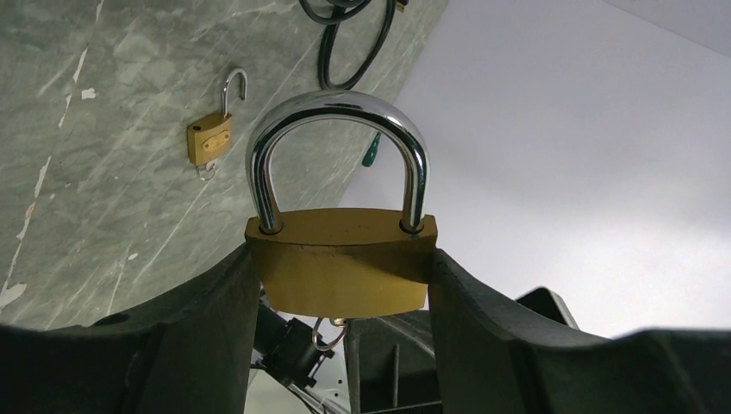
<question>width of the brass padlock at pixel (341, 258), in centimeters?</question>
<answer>I'd estimate 5.2 centimeters.</answer>
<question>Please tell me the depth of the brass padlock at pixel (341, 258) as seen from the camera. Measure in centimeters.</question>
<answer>Around 12.1 centimeters.</answer>
